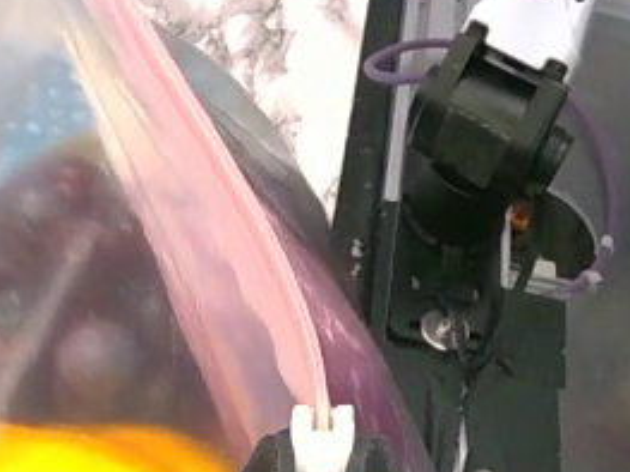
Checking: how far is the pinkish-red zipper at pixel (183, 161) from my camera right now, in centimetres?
14.3
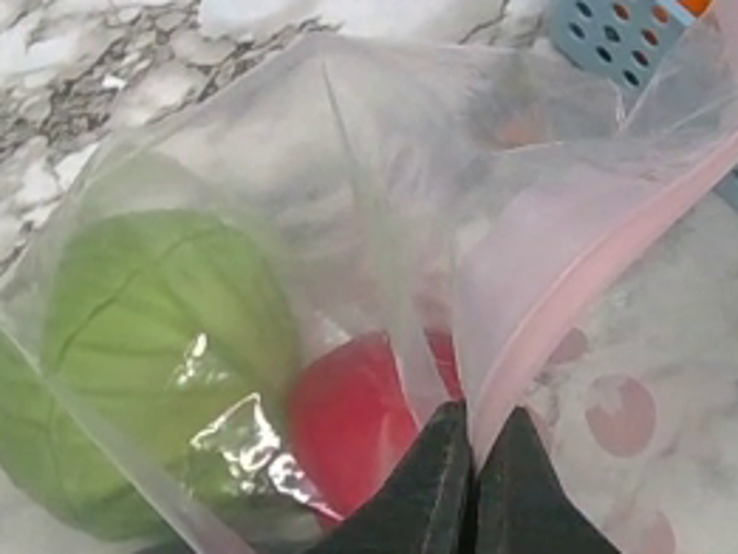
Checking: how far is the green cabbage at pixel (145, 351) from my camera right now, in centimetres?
31.5
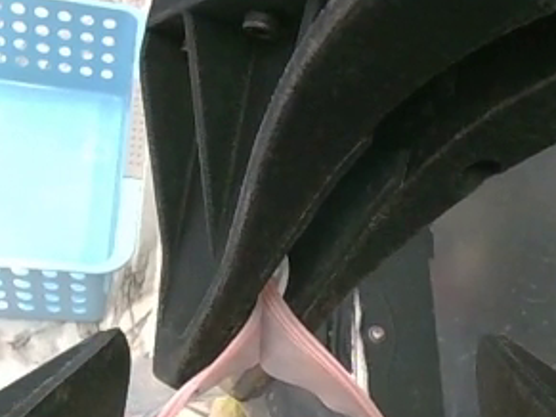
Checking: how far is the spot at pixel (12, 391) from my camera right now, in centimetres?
11.3
